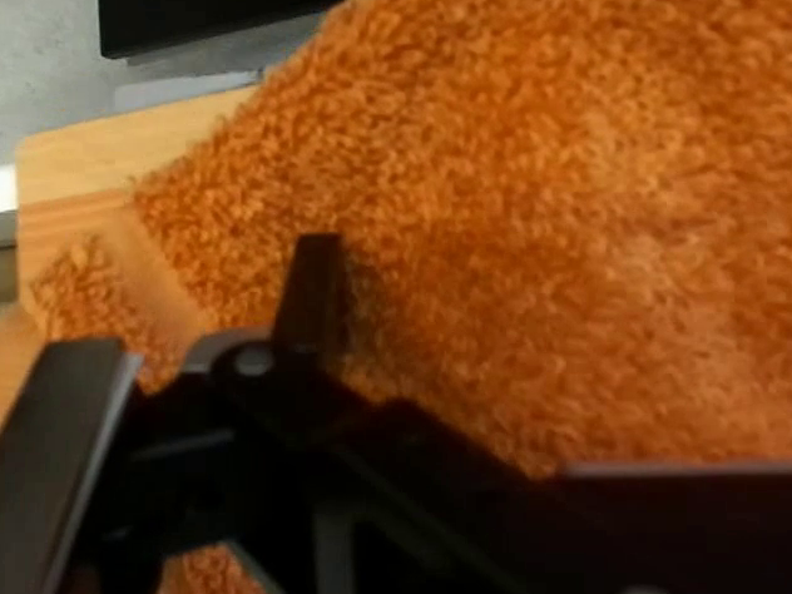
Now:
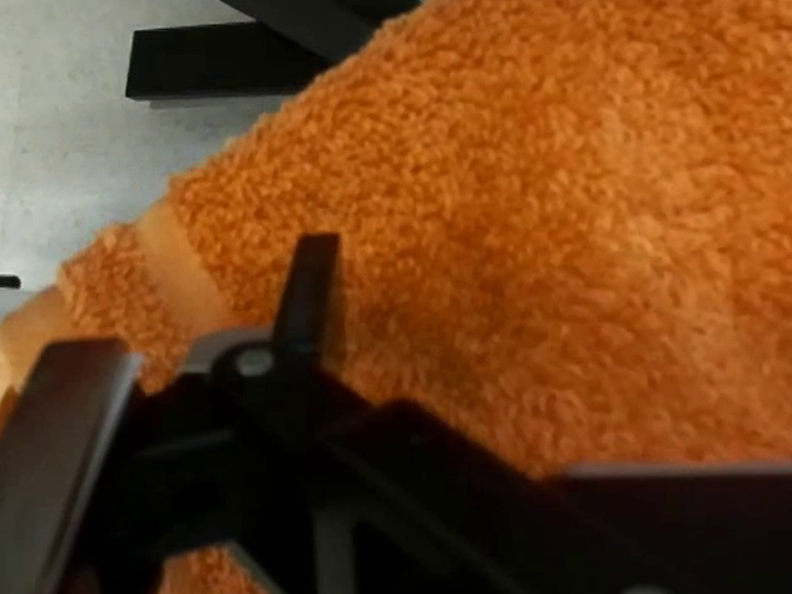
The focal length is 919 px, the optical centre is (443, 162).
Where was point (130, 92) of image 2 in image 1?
[106, 51]
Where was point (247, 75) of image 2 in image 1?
[226, 10]
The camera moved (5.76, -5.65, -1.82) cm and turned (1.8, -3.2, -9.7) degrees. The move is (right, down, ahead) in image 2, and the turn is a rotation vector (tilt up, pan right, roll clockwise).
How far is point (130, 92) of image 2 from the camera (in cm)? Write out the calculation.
Match in image 1: (106, 51)
Lens distortion: small
Corrected for the turn = (106, 51) rotated by (-1.8, 3.2, 9.7) degrees = (185, 32)
Disparity in y = 32 - 92 = -60 px
Pixels from centre = 32 - 162 = -130 px
Depth = (focal length * move down - pixels from centre * move ahead) / disparity = (919 * (-5.65) - (-130) * (-1.82)) / (-60) = (-5192.35 - 236.6) / (-60) = -5428.95 / (-60) = 90.5 cm
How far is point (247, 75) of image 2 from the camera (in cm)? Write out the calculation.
Match in image 1: (226, 10)
Lens distortion: small
Corrected for the turn = (226, 10) rotated by (-1.8, 3.2, 9.7) degrees = (306, 11)
Disparity in y = 11 - 75 = -64 px
Pixels from centre = 11 - 162 = -151 px
Depth = (focal length * move down - pixels from centre * move ahead) / disparity = (919 * (-5.65) - (-151) * (-1.82)) / (-64) = (-5192.35 - 274.82) / (-64) = -5467.17 / (-64) = 85.4 cm
